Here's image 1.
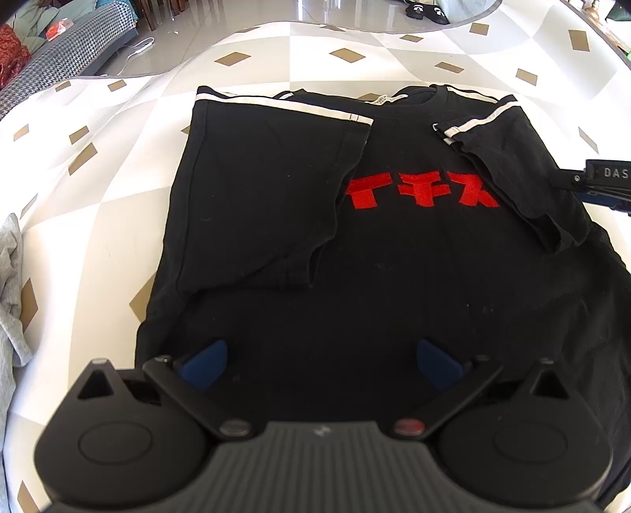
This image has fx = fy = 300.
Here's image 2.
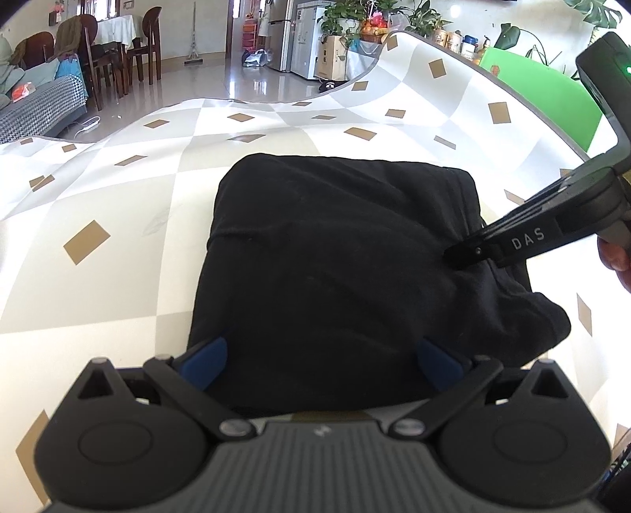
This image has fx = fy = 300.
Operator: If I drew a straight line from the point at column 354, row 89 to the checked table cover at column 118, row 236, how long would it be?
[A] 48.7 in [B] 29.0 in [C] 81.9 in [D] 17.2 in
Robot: [B]
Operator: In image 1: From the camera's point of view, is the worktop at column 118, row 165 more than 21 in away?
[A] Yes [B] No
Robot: [B]
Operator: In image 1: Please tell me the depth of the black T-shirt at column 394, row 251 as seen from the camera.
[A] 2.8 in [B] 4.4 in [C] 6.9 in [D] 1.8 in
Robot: [C]
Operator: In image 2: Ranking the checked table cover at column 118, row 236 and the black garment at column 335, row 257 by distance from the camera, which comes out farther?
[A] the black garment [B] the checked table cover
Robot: [B]
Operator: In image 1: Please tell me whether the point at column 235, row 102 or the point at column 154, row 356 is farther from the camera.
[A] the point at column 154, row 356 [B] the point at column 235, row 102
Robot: [B]
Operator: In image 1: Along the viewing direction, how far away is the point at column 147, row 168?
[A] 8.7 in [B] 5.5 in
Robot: [A]
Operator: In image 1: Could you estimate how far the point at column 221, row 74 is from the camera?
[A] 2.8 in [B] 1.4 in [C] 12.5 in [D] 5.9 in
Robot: [C]
